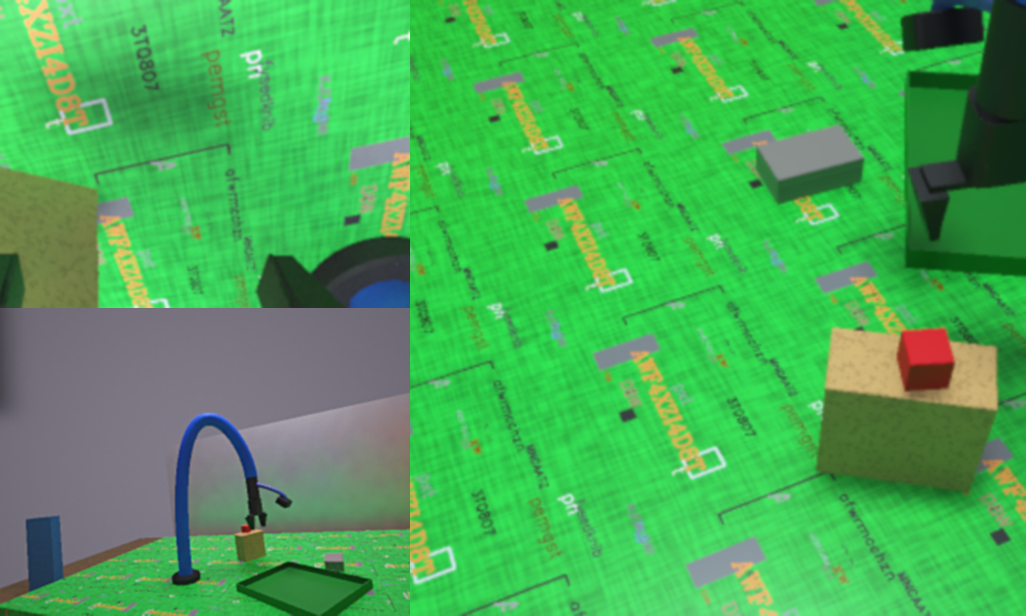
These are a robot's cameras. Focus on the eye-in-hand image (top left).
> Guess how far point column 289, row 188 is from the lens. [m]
0.28 meters
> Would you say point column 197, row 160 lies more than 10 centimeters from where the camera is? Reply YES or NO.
YES
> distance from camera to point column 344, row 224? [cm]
31 centimeters
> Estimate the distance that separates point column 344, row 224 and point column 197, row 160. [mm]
120 millimeters
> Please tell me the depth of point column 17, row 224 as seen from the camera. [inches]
8 inches
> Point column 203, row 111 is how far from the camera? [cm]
23 centimeters
